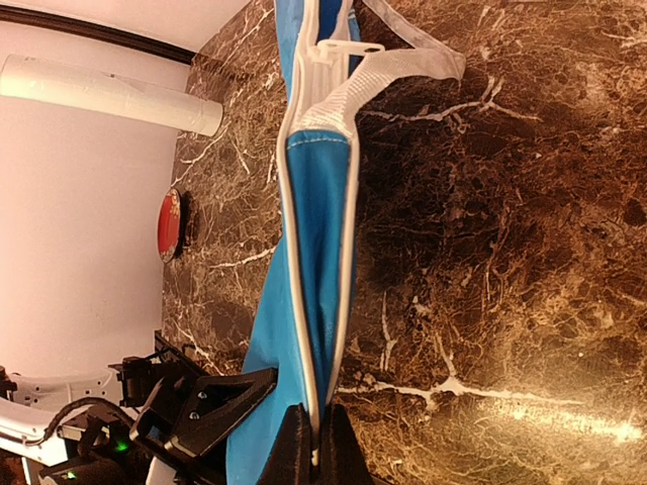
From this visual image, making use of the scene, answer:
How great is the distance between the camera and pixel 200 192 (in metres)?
0.612

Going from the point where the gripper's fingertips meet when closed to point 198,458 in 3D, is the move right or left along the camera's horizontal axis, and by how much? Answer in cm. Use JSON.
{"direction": "left", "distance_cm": 7.6}

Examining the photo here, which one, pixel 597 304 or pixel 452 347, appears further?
pixel 452 347

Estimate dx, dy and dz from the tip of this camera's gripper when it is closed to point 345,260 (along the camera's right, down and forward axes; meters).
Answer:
(0.008, -0.047, -0.003)

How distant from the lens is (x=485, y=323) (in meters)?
0.223

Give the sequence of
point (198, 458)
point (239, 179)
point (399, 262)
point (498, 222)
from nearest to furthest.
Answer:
point (198, 458), point (498, 222), point (399, 262), point (239, 179)

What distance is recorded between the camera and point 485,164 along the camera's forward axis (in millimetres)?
232

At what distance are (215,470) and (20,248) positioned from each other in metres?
0.688

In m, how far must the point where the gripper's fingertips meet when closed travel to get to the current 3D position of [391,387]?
0.209

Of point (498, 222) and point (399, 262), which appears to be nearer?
point (498, 222)

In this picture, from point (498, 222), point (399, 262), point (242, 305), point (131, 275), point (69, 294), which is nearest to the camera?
point (498, 222)

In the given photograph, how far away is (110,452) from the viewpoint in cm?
23.2

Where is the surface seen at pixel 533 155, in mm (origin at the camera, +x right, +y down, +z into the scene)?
(153, -62, 204)

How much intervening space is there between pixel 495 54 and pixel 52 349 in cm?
91.0

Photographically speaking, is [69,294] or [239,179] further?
[69,294]

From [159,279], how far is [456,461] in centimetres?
75.4

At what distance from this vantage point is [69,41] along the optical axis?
1.973 ft

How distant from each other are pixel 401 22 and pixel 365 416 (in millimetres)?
387

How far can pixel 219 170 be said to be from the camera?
557 millimetres

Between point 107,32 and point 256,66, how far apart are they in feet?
1.659

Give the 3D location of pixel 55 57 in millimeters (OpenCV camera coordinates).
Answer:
(-619, -445, 583)

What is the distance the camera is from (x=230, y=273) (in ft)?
1.632

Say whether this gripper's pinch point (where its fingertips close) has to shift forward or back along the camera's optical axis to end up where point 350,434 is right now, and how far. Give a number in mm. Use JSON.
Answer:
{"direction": "back", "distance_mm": 19}

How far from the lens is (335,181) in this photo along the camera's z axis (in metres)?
0.096

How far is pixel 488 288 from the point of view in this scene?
22.5 cm

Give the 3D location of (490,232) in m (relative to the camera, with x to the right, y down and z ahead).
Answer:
(0.127, -0.007, 0.227)

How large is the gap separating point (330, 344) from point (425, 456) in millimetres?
236
